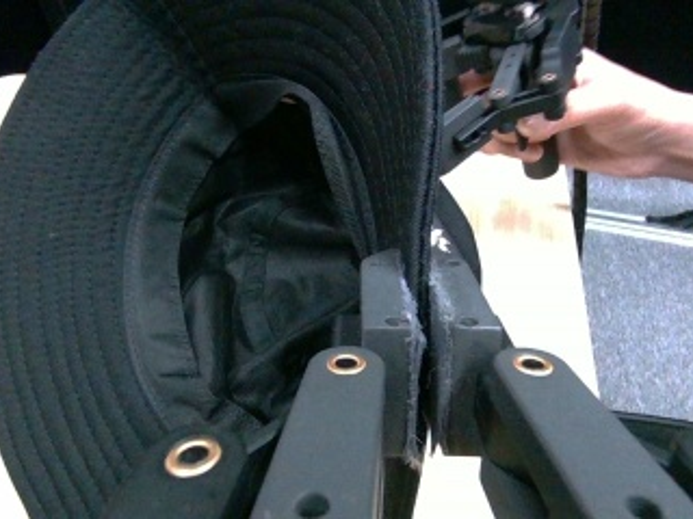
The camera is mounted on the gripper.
Distance of the spot at pixel (x=226, y=256) relative to the spot at pixel (x=574, y=323)?
(A) 12 cm
(B) 7 cm
(C) 22 cm

(C) 22 cm

Which lies at a shorter distance from the camera: the spot at pixel (x=574, y=323) or the spot at pixel (x=226, y=256)?
(A) the spot at pixel (x=574, y=323)
(B) the spot at pixel (x=226, y=256)

(B) the spot at pixel (x=226, y=256)

Which is further into the scene, the spot at pixel (x=678, y=282) or the spot at pixel (x=40, y=256)?
(A) the spot at pixel (x=40, y=256)
(B) the spot at pixel (x=678, y=282)

(B) the spot at pixel (x=678, y=282)

Not the pixel distance, the real one: how far is the spot at pixel (x=516, y=33) from the spot at pixel (x=280, y=89)?
(A) 6 cm
(B) 3 cm
(C) 12 cm
(D) 27 cm

(C) 12 cm

What's the depth to the spot at pixel (x=280, y=89)?
(A) 33 cm
(B) 52 cm
(C) 83 cm
(D) 20 cm

(D) 20 cm

What's the depth of the spot at pixel (x=516, y=33) in this frame?
(A) 23 cm
(B) 11 cm

(A) 23 cm

What's the camera depth reading for the spot at pixel (x=133, y=290)?
(A) 13 cm
(B) 20 cm

(B) 20 cm

